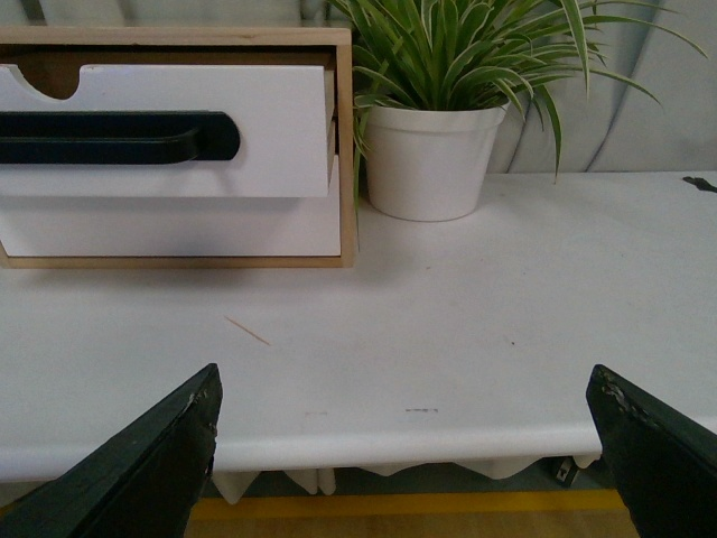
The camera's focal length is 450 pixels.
- distance from camera to pixel (632, 128): 670 mm
- pixel (450, 417) distance from lens: 291 mm
- pixel (672, 359) or pixel (370, 432) nearer camera: pixel (370, 432)
- pixel (306, 187) z distance from camera: 294 mm
- pixel (81, 433) distance from viewpoint: 281 mm
- 3D distance between pixel (37, 365) and pixel (632, 128): 795 mm
